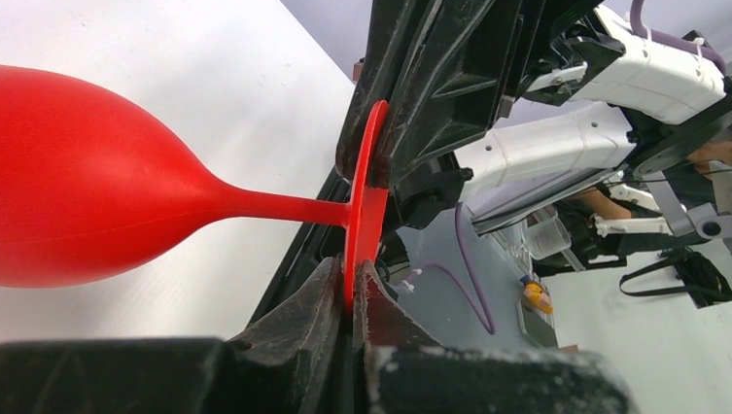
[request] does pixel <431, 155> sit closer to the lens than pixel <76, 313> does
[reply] Yes
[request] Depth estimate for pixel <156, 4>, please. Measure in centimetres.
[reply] 44.7 cm
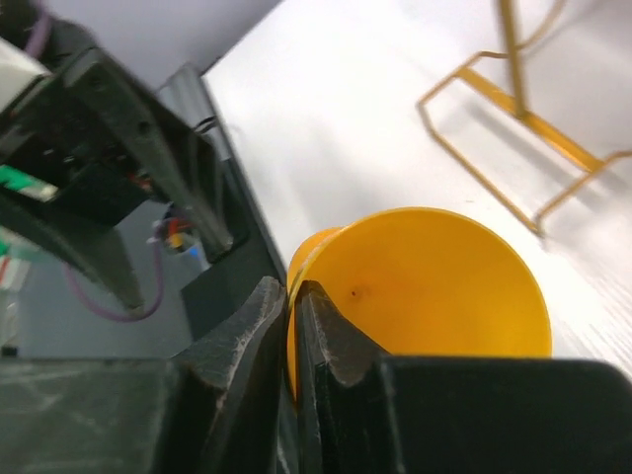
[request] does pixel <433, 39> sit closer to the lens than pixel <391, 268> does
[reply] No
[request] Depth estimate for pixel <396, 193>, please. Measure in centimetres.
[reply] 43.8 cm
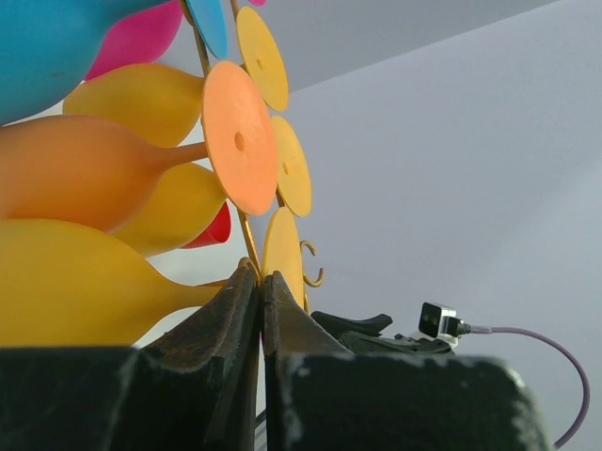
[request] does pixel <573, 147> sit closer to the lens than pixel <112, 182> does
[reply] No
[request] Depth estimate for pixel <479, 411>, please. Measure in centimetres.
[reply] 3.2 cm
